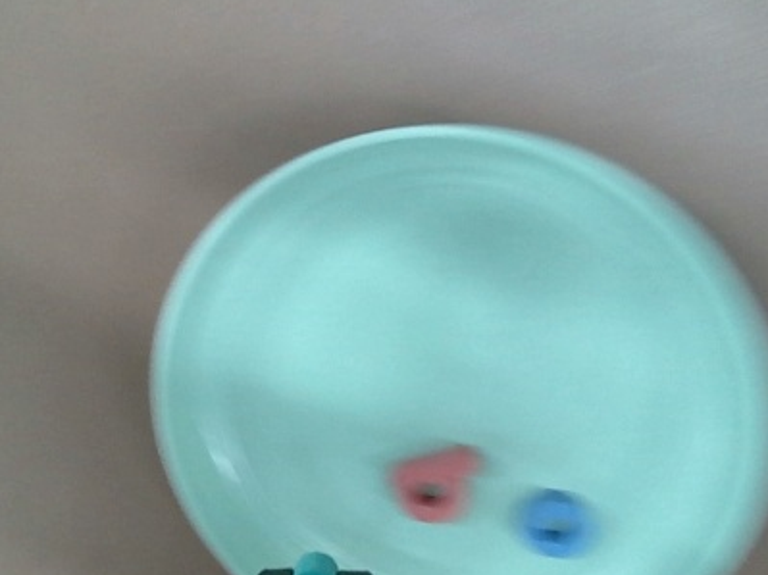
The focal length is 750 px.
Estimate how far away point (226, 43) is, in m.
0.241
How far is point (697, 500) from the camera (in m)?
0.244
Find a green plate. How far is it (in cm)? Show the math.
Position in the image: (416, 293)
Edges: (184, 267), (762, 521)
Size in the image = sqrt((762 - 184)^2 + (521 - 267)^2) = 631 px
Real size: about 21.5 cm
Distance = focal length * real size / size in the image = 750 * 21.5 / 631 = 25.6 cm
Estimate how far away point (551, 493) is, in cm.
26.5
